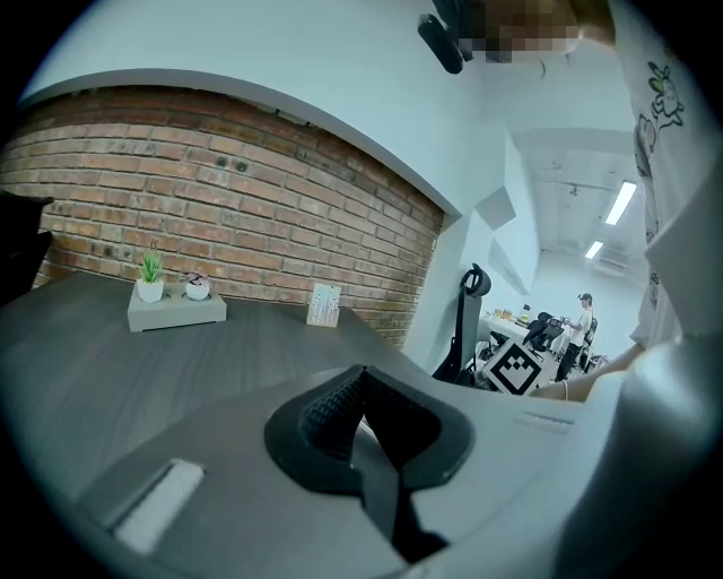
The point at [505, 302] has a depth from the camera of 258.5 centimetres.
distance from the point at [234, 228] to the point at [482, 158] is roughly 132.1 centimetres
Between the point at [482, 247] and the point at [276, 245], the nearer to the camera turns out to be the point at [276, 245].
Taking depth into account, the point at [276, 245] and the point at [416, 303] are 87.2 centimetres apart.
